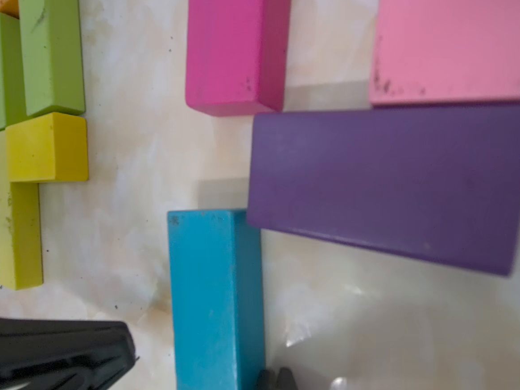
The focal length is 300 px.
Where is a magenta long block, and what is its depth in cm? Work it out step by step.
Pixel: (232, 32)
Opposite edges: (187, 37), (287, 41)
Apparent span = √((287 − 187)² + (41 − 37)²) = 100 px
Actual span ≈ 3.1 cm
Distance from the camera = focal length × actual span ÷ apparent span = 300 × 3.1 ÷ 100 = 9.3 cm
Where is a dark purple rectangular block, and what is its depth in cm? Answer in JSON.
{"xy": [390, 186], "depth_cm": 6.5}
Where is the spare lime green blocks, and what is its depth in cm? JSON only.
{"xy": [50, 41], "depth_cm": 14.1}
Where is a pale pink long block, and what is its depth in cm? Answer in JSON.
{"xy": [460, 32], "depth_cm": 5.7}
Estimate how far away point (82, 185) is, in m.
0.159
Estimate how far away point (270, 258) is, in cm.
10.0
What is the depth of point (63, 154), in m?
0.146
